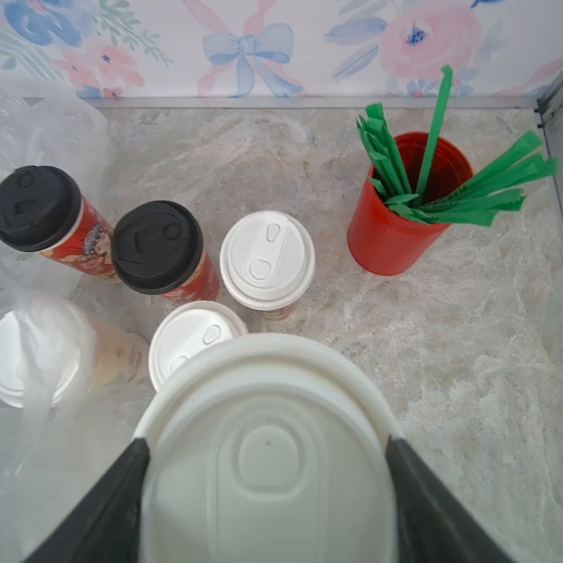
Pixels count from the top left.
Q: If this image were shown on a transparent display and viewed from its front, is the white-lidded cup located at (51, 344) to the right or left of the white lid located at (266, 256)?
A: left
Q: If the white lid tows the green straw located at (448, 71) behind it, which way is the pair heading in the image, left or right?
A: left
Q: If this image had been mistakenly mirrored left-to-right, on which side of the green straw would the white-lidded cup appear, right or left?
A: right
